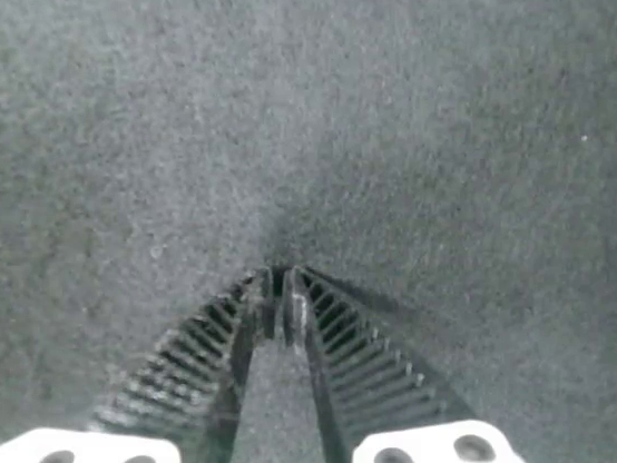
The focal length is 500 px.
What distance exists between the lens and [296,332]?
0.112m

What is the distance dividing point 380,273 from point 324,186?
0.025m

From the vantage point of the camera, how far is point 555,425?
0.414 feet

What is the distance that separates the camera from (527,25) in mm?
104

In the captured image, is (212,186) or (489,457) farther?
(212,186)

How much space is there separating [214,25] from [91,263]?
0.066m

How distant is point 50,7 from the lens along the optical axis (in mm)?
114

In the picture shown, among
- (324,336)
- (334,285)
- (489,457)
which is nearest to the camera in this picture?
(489,457)

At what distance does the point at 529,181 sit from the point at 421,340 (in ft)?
0.146

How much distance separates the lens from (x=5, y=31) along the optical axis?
0.382 ft

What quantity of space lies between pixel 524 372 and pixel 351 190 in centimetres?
6.1

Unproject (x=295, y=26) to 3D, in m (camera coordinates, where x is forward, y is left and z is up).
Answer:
(0.109, 0.003, 0.045)

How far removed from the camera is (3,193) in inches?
4.98

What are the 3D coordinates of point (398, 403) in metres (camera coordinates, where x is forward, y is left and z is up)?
(0.085, -0.015, -0.028)

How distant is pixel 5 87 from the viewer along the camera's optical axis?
12.0 cm

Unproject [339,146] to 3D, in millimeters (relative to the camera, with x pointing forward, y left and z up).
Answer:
(115, -7, 19)

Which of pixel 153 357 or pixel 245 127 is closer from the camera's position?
pixel 153 357

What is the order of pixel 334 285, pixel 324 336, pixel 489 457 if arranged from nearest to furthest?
1. pixel 489 457
2. pixel 324 336
3. pixel 334 285

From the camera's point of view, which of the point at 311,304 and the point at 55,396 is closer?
the point at 311,304

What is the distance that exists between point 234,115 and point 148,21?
2.8 cm

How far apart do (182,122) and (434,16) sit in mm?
61

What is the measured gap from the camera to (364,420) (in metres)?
0.082

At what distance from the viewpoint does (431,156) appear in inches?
4.45
